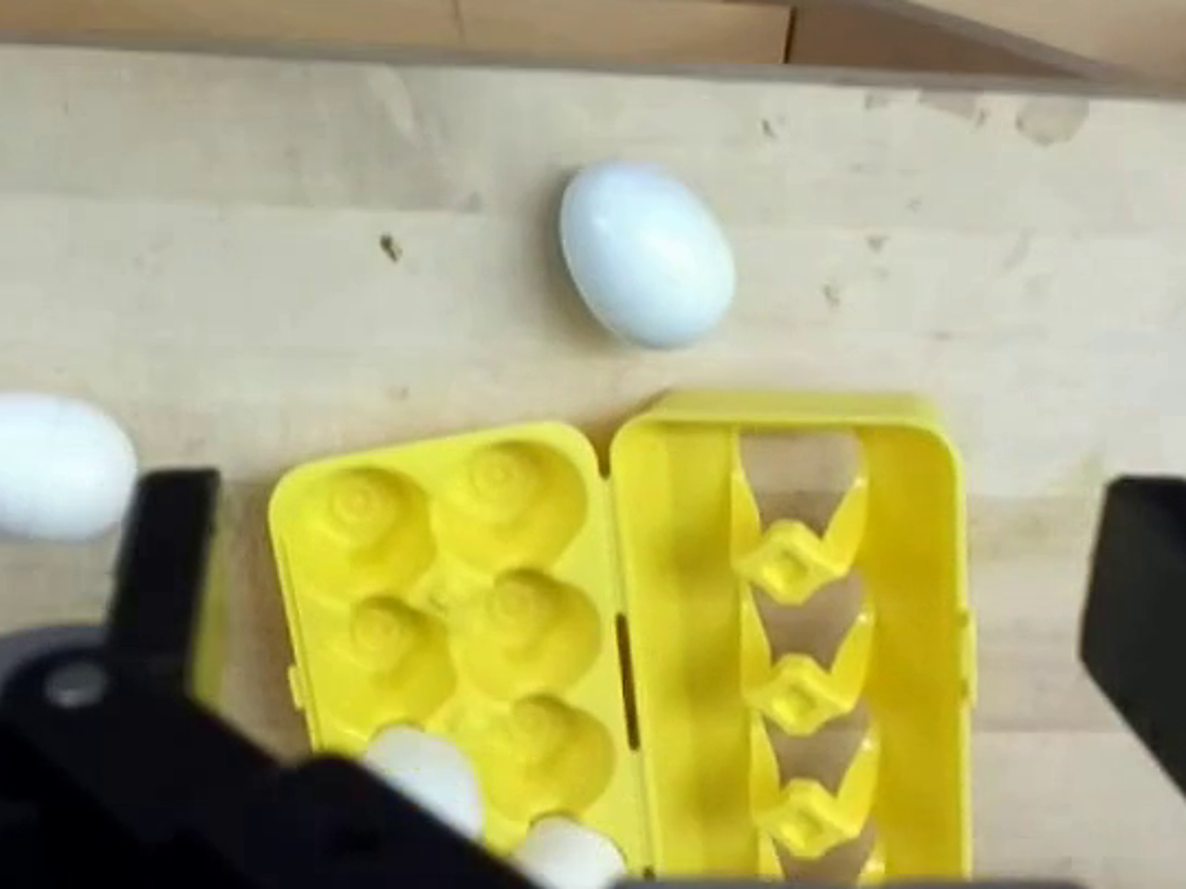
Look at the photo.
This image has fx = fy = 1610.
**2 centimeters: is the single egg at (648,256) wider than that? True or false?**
True

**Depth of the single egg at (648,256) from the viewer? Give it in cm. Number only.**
47.5

